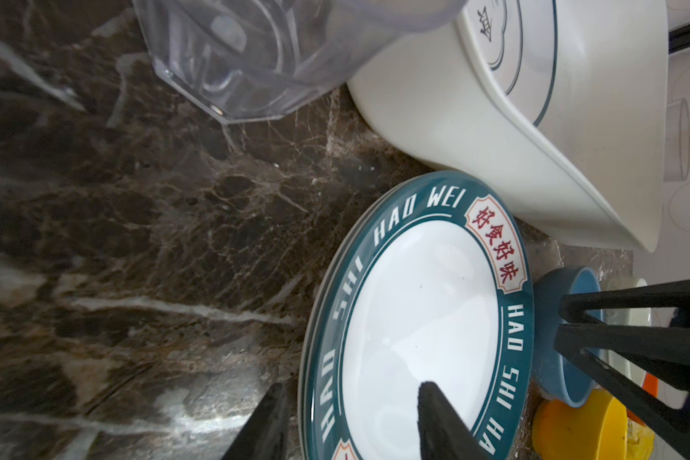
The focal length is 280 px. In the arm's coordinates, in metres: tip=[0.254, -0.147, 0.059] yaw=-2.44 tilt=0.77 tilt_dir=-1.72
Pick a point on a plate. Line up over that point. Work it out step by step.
Plate: pixel (421, 314)
Spot straight below the gripper: (316, 378)
Offset right in the picture ≈ 0.085 m
Offset up in the picture ≈ 0.008 m
Picture right, in the arm's axes = (cos(yaw), sin(yaw)) = (cos(-2.44), sin(-2.44)) = (-0.764, -0.645)
Picture up, in the arm's axes = (-sin(yaw), cos(yaw)) = (0.645, -0.764)
Move = offset right * picture right + offset up * picture up = 0.085 * (-0.764, -0.645) + 0.008 * (0.645, -0.764) = (-0.060, -0.061) m
Goal = tip + move = (0.254, -0.147) + (-0.060, -0.061) = (0.194, -0.208) m
Length of the move = sqrt((-0.060)^2 + (-0.061)^2) = 0.086 m
Lined up before the move (within 0.02 m)? 0.086 >= 0.02, so no
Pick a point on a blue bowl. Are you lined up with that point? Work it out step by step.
Blue bowl: pixel (562, 377)
Spot straight below the gripper: (316, 378)
Offset right in the picture ≈ 0.217 m
Offset up in the picture ≈ -0.052 m
Picture right, in the arm's axes = (cos(yaw), sin(yaw)) = (cos(-2.44), sin(-2.44)) = (-0.764, -0.645)
Picture up, in the arm's axes = (-sin(yaw), cos(yaw)) = (0.645, -0.764)
Move = offset right * picture right + offset up * picture up = 0.217 * (-0.764, -0.645) + (-0.052) * (0.645, -0.764) = (-0.199, -0.100) m
Goal = tip + move = (0.254, -0.147) + (-0.199, -0.100) = (0.055, -0.247) m
Length of the move = sqrt((-0.199)^2 + (-0.100)^2) = 0.223 m
Lined up (within 0.02 m)? 0.223 >= 0.02, so no
